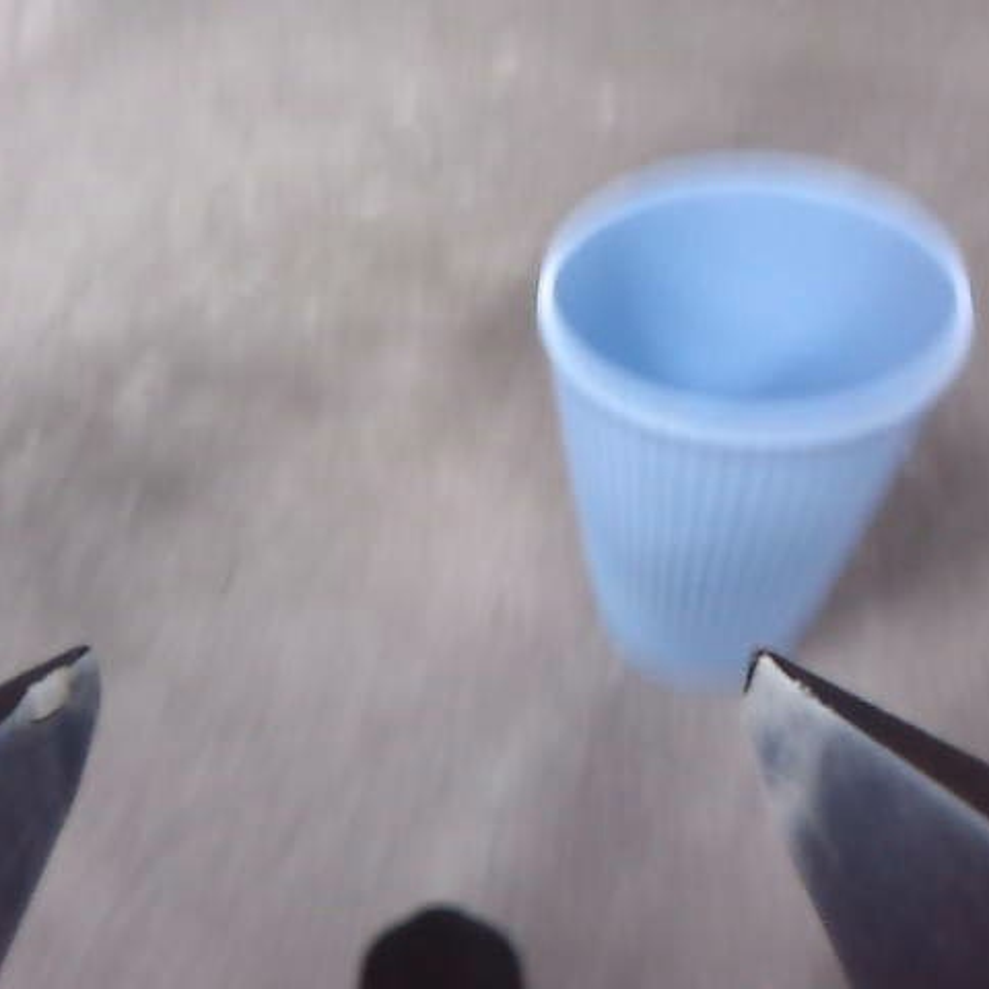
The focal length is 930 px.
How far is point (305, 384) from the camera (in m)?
0.35
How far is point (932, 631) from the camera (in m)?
0.26
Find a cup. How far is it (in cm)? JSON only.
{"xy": [755, 318], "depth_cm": 23.0}
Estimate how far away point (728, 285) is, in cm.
22.8
